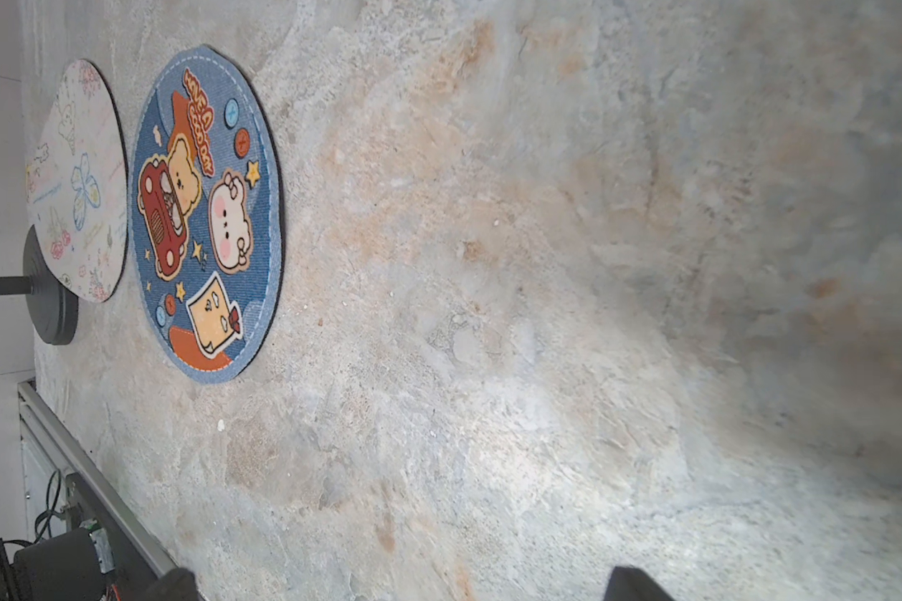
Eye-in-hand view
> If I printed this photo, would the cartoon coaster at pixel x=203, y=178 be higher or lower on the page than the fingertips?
higher
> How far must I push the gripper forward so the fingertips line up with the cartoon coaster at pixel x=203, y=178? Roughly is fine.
0.22 m
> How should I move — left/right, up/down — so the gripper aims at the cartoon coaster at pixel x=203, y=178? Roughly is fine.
0.12 m to the left, 0.02 m up
